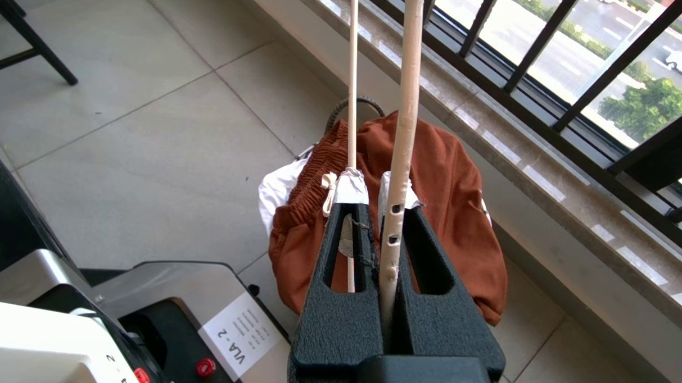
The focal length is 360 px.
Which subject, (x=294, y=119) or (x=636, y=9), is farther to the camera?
(x=294, y=119)

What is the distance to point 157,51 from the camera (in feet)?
3.886

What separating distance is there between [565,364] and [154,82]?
134.7cm

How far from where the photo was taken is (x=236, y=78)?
114.8 centimetres

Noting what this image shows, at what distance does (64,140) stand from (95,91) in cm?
18.3

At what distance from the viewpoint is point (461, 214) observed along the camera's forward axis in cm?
53.4

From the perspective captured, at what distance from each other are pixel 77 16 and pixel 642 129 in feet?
5.384

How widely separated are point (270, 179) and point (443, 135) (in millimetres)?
286

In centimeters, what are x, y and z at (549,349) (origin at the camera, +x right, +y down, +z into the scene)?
(48.3, 36.5, 83.0)

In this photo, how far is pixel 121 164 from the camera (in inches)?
38.99

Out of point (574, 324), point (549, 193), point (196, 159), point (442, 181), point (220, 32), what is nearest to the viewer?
point (442, 181)

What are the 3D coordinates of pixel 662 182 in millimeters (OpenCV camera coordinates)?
(574, -15, 640)

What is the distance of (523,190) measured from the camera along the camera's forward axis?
738mm

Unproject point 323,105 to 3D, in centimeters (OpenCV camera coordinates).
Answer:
(-5.2, -26.2, 111.5)

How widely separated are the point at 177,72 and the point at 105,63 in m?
0.236

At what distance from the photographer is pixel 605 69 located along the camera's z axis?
24.77 inches

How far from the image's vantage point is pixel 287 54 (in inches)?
47.34

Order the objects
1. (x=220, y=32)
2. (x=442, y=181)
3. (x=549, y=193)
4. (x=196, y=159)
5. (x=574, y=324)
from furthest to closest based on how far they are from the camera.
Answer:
(x=220, y=32)
(x=196, y=159)
(x=574, y=324)
(x=549, y=193)
(x=442, y=181)

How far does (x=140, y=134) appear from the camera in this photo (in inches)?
40.93

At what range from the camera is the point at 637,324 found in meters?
0.718

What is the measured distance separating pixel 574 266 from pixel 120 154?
1.164 meters

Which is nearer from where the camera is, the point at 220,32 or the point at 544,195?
the point at 544,195

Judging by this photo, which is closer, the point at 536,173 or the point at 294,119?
the point at 536,173
